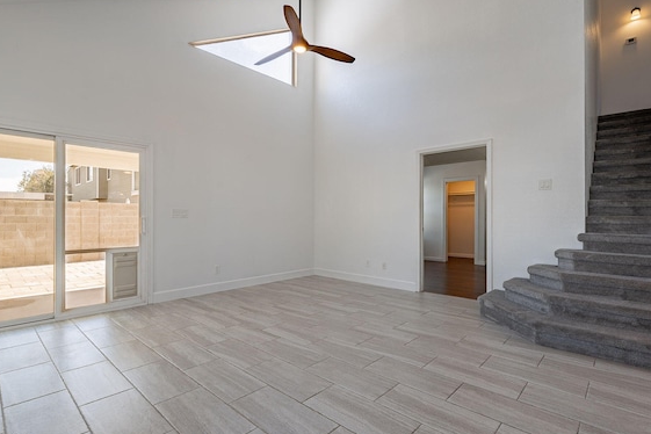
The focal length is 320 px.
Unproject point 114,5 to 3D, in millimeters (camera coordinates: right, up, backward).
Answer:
(-2614, 2620, -3814)

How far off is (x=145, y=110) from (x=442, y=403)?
453 centimetres

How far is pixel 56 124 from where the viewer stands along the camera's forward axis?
342cm

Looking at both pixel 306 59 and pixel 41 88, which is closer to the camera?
pixel 41 88

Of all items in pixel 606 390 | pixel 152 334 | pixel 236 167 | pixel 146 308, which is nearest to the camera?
pixel 606 390

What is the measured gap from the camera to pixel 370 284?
5360mm

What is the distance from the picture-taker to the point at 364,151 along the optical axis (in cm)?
557

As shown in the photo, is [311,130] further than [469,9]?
Yes

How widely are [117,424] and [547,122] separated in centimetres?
497

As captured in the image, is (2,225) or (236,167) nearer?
(2,225)

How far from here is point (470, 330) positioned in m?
3.23

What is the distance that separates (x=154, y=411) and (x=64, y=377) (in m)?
0.95

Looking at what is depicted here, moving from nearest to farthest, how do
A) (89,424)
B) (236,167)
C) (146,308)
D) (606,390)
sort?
(89,424) < (606,390) < (146,308) < (236,167)

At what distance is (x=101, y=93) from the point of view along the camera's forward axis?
373 cm

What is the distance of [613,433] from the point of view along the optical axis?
1683mm

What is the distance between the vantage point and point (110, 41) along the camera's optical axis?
3785 millimetres

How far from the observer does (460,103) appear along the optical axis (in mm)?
4555

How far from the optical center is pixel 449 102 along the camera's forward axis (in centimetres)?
465

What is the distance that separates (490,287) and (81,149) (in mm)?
5408

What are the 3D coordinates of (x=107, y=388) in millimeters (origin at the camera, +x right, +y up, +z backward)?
(-1460, -1142, -2077)

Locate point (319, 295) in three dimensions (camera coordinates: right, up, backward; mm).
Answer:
(-91, -1146, -4631)

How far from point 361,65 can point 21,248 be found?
18.1 ft

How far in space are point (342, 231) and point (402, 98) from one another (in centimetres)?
249
